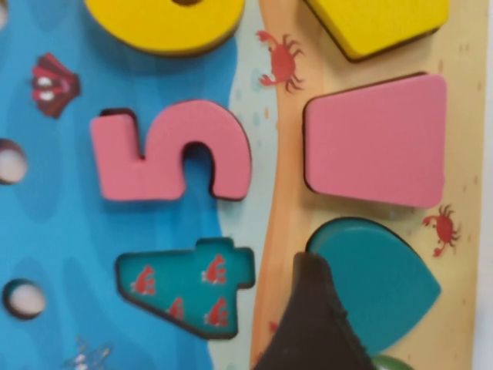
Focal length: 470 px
Q: The pink trapezoid: how wide? Give it in cm.
A: 3.3cm
